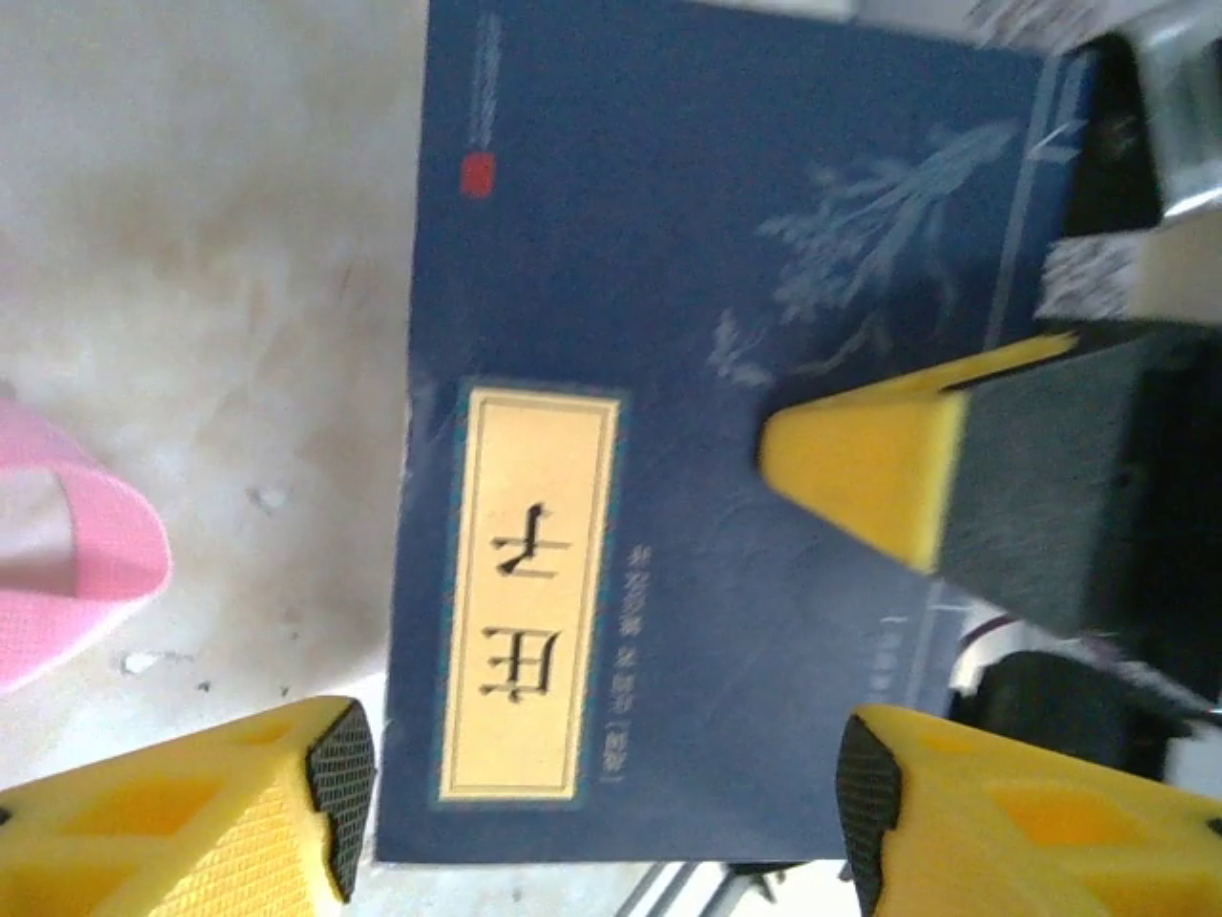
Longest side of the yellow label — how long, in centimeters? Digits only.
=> 9.2
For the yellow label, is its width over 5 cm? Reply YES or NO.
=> NO.
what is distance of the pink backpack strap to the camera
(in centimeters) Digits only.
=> 17.3
